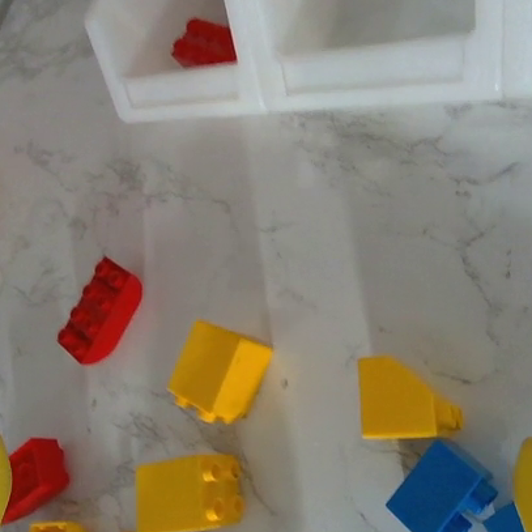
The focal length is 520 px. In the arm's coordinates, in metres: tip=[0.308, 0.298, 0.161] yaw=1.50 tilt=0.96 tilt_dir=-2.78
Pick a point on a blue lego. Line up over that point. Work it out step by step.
Blue lego: at (448, 484)
Spot straight below the gripper: (427, 473)
Gap right in the image ≈ 0.007 m
Gap up in the image ≈ -0.003 m
Image right, in the arm's axes = (cos(yaw), sin(yaw)) = (cos(1.50), sin(1.50)) = (0.071, 0.997)
Image up, in the arm's axes = (-sin(yaw), cos(yaw)) = (-0.997, 0.071)
Move = gap right × image right + gap up × image up = 0.007 × (0.071, 0.997) + (-0.003) × (-0.997, 0.071) = (0.003, 0.007) m
Goal = tip + move = (0.308, 0.298) + (0.003, 0.007) = (0.311, 0.305) m
Length of the move = √(0.003² + 0.007²) = 0.008 m
Already lined up (within 0.02 m)? 0.008 < 0.02, so yes
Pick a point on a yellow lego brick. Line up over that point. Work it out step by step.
Yellow lego brick: at (190, 493)
Spot straight below the gripper: (427, 473)
Gap right in the image ≈ -0.107 m
Gap up in the image ≈ -0.008 m
Image right, in the arm's axes = (cos(yaw), sin(yaw)) = (cos(1.50), sin(1.50)) = (0.071, 0.997)
Image up, in the arm's axes = (-sin(yaw), cos(yaw)) = (-0.997, 0.071)
Move = gap right × image right + gap up × image up = -0.107 × (0.071, 0.997) + (-0.008) × (-0.997, 0.071) = (0.000, -0.107) m
Goal = tip + move = (0.308, 0.298) + (0.000, -0.107) = (0.308, 0.191) m
Length of the move = √(0.000² + (-0.107)²) = 0.107 m
Already lined up (within 0.02 m)? 0.107 ≥ 0.02, so no
